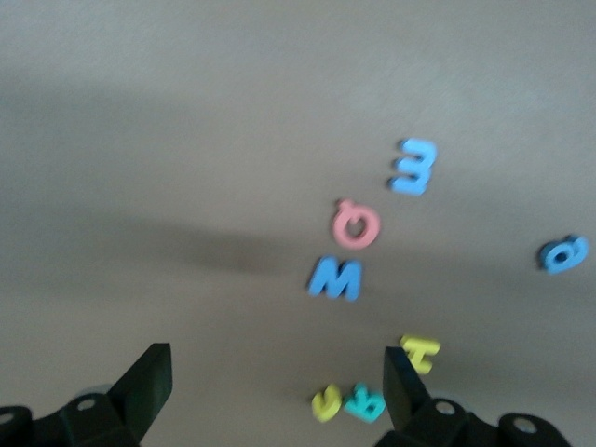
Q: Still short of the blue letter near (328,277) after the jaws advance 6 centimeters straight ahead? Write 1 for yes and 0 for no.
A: 1
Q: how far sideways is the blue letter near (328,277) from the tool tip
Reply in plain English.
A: The horizontal offset in the image from the tool tip to the blue letter near (328,277) is 0.03 meters to the right.
